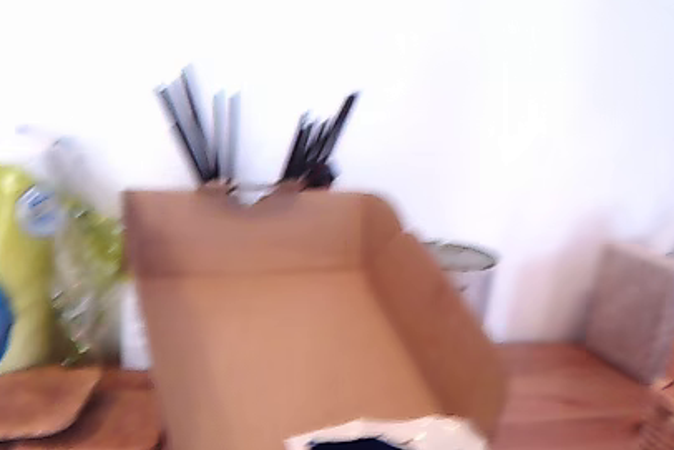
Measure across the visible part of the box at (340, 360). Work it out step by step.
True span ≈ 20.7 cm
Edges: (156, 385), (488, 341)
Apparent span = √((488 - 156)² + (385 - 341)²) = 335 px
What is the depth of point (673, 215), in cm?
86.5
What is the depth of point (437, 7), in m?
0.702
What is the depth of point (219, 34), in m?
0.667
